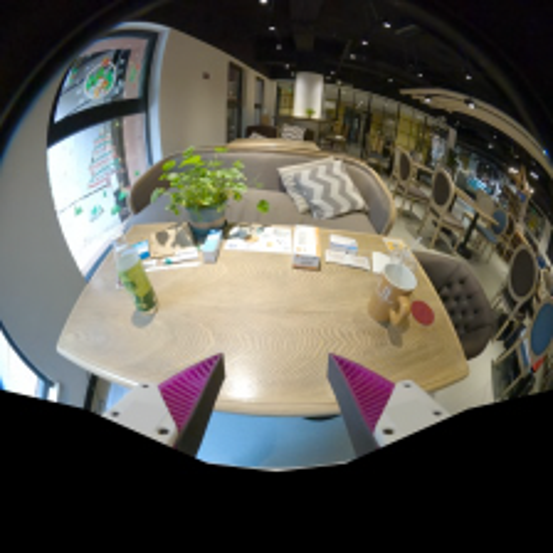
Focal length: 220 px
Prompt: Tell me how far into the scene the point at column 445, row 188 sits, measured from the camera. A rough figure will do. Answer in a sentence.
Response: From the viewpoint of this photo, the point at column 445, row 188 is 169 centimetres away.

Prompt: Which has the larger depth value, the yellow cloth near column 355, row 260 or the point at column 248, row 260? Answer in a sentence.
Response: I'd need a view that shows the yellow cloth, and this one doesn't.

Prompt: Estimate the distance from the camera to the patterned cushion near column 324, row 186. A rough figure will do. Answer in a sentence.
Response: The camera is separated from the patterned cushion near column 324, row 186 by 130 centimetres.

